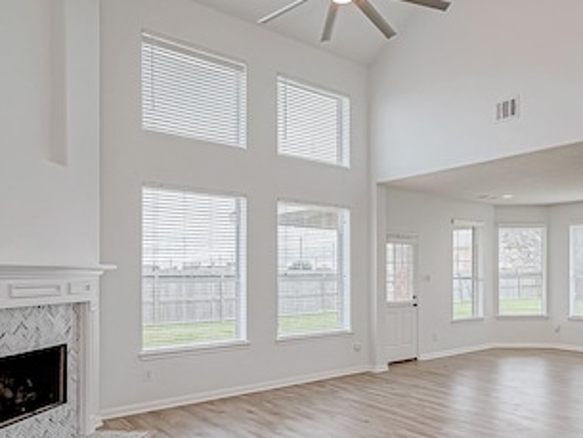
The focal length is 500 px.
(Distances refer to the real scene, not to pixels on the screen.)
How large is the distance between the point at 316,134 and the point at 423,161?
152cm

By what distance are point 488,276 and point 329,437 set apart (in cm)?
566

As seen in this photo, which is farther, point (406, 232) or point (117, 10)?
point (406, 232)

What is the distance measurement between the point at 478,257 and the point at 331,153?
3.56m

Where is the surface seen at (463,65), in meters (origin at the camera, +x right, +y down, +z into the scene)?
(2.08, -1.80, 5.93)

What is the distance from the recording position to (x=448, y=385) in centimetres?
577

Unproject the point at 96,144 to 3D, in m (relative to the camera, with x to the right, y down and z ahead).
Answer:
(-1.73, -0.65, 5.00)

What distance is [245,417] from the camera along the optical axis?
4787mm

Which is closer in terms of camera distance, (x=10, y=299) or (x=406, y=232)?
(x=10, y=299)

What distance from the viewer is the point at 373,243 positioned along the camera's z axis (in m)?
7.05

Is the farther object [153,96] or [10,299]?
[153,96]

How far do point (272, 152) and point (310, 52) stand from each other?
1538 mm

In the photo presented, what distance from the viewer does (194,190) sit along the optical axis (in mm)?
5795

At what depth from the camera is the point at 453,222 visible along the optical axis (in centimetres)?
828

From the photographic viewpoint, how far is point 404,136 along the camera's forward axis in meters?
6.70

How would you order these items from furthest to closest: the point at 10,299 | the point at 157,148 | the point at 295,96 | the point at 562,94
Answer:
the point at 295,96
the point at 157,148
the point at 562,94
the point at 10,299

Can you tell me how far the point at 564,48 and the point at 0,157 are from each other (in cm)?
492

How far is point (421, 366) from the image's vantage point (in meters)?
7.07

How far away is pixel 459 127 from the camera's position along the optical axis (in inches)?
231

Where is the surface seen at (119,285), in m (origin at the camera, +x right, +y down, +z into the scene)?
(-1.66, 0.70, 5.22)

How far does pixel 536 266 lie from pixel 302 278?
483 cm

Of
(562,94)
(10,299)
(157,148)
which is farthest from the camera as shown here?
(157,148)

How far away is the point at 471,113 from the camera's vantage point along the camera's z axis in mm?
5721
